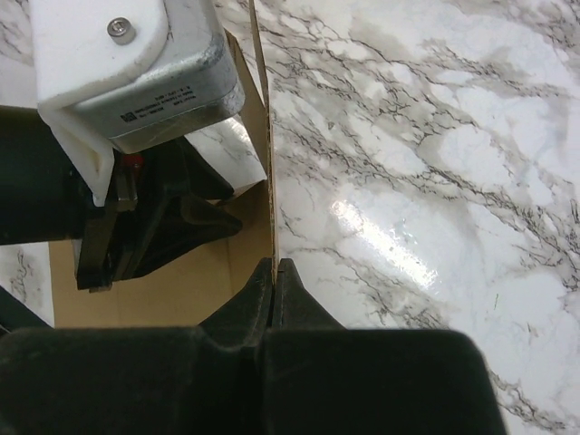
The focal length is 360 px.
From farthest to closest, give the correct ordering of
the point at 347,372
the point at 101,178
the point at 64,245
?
the point at 64,245 > the point at 101,178 > the point at 347,372

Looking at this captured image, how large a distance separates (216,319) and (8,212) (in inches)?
3.90

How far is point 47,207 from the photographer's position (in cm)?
13.4

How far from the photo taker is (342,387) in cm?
3.1

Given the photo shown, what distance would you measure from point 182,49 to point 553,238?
33.0cm

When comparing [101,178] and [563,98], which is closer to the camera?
[101,178]

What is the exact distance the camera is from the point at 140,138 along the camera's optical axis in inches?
4.21

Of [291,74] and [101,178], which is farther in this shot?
[291,74]

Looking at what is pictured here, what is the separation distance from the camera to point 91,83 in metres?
0.082

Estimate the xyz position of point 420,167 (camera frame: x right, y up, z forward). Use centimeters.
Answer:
(10.5, 4.3, 29.1)

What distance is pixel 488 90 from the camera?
29.1 cm

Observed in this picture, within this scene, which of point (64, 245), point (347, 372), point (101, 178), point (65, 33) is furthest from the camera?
point (64, 245)

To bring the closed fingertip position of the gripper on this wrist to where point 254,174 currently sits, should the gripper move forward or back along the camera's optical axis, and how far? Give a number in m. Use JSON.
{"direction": "forward", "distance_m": 0.139}

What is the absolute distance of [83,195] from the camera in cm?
12.6

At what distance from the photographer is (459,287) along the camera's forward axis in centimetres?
29.5

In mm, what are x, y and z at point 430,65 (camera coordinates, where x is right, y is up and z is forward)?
(113, 126, 289)

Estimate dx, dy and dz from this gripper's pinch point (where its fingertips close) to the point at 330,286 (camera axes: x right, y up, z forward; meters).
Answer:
(0.037, -0.036, 0.143)

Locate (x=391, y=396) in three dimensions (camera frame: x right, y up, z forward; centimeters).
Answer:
(0.8, -1.5, 3.0)

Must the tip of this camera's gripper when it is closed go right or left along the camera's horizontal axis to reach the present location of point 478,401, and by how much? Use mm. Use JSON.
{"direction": "right", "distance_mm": 22}

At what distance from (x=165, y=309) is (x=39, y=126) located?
0.627ft

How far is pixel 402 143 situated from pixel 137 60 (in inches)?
9.69

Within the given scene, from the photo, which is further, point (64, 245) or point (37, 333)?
point (64, 245)

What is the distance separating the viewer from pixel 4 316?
0.288 metres

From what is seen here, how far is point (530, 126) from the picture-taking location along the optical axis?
0.961 ft

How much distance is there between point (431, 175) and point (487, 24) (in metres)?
0.133

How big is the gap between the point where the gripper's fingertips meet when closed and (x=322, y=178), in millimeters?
153

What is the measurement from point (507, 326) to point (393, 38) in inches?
10.17
